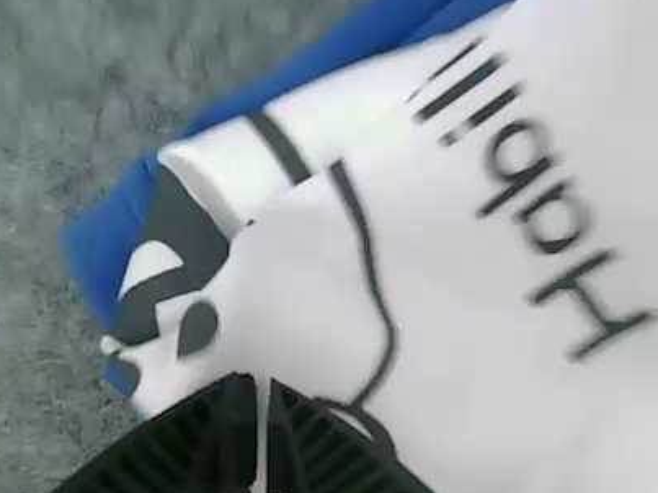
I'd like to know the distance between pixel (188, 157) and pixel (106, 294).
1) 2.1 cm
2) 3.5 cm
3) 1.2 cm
2
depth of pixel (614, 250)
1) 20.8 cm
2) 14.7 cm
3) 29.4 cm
2
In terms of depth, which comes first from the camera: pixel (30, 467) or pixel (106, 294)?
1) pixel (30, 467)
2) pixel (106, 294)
2
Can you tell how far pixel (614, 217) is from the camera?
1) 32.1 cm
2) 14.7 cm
2
